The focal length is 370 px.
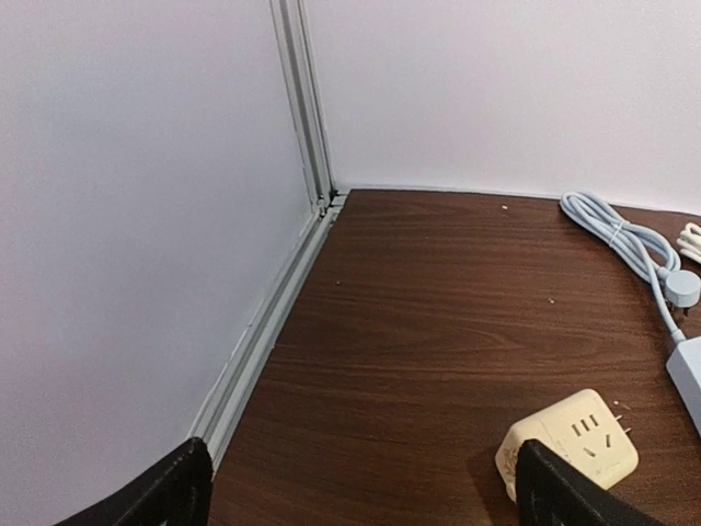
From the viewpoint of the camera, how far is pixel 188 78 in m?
0.23

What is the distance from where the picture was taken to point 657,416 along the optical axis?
197 mm

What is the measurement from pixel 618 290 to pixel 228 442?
1.194 ft

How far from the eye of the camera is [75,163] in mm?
148

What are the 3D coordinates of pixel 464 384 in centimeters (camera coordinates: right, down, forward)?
(7.6, 8.0, 25.3)

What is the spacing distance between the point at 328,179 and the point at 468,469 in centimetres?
41.9

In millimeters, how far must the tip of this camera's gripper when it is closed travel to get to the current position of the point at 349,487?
139

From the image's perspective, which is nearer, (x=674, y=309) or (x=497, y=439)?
(x=497, y=439)

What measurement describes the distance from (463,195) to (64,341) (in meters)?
0.44

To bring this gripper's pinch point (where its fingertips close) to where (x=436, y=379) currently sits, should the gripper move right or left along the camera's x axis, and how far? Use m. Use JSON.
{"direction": "right", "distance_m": 0.055}

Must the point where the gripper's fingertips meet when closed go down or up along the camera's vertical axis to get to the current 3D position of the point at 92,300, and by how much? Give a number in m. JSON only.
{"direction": "up", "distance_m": 0.038}

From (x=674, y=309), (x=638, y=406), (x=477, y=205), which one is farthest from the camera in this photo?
(x=477, y=205)

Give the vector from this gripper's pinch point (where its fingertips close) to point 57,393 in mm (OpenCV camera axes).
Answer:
(-155, 8, 44)

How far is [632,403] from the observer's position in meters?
0.21

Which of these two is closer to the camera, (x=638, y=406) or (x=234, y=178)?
(x=638, y=406)

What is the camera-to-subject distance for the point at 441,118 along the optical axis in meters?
0.43

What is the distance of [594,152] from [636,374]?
0.980ft

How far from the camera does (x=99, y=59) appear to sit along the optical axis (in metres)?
0.15

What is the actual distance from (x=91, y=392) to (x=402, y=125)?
1.427ft

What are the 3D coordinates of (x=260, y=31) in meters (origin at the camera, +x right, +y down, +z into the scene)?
(-0.106, -0.257, 0.324)

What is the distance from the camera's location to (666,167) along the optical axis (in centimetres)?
36.6

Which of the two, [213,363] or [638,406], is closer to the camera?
[638,406]

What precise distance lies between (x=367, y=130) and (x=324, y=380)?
13.19 inches

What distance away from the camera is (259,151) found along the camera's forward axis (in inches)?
13.76

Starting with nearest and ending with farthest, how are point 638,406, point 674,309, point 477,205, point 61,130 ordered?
point 61,130, point 638,406, point 674,309, point 477,205

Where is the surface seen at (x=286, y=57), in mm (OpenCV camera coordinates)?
(-89, -260, 386)

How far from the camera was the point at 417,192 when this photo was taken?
1.542ft
